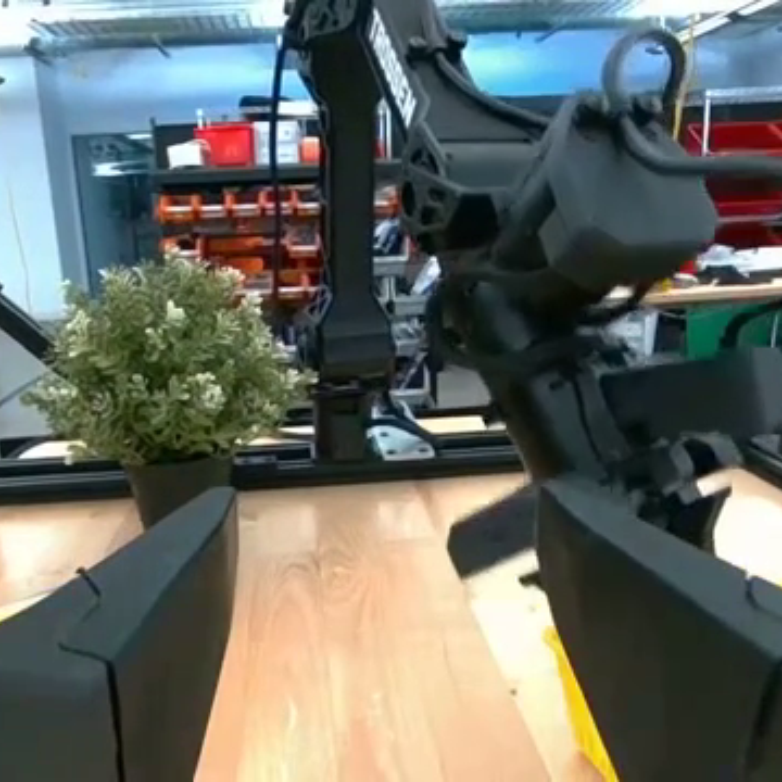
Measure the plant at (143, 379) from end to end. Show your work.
True span ≈ 16.9 cm
Endpoints: (61, 435), (257, 303)
Span in pixels = √((257 - 61)² + (435 - 303)²) = 236 px
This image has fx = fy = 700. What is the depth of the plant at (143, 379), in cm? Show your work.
Depth = focal length × true span / span in pixels = 700 × 16.9 / 236 = 50.1 cm
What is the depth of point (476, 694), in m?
0.36
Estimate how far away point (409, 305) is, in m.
2.24
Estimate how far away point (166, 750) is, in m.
0.07
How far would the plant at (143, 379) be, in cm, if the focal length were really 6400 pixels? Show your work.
Depth = focal length × true span / span in pixels = 6400 × 16.9 / 236 = 458.3 cm
